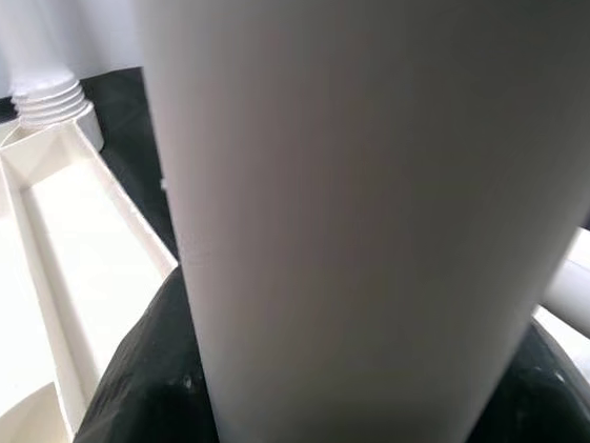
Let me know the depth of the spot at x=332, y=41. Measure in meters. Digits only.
0.040
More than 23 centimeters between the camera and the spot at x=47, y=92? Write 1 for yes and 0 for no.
1
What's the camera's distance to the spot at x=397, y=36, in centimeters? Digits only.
4.0
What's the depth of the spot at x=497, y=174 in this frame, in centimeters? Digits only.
4.6
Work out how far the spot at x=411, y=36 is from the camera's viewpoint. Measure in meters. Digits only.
0.040
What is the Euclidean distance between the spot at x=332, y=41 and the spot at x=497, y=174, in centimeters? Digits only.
2.3
